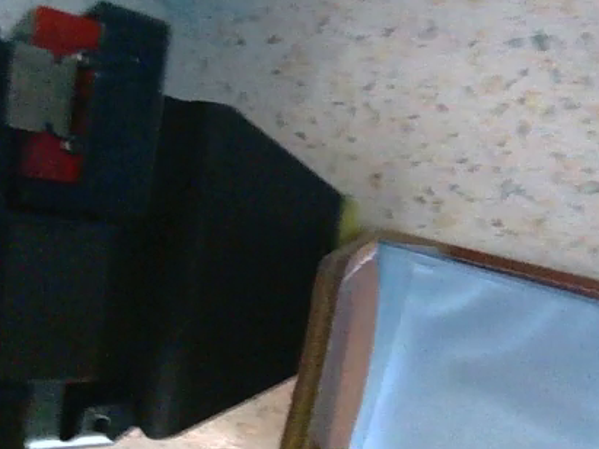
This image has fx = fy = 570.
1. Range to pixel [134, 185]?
6.9 cm
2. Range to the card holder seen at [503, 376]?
14.6 cm
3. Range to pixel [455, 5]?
14.9 cm
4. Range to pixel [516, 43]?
14.7 cm
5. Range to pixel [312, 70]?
15.5 cm
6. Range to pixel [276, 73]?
15.7 cm
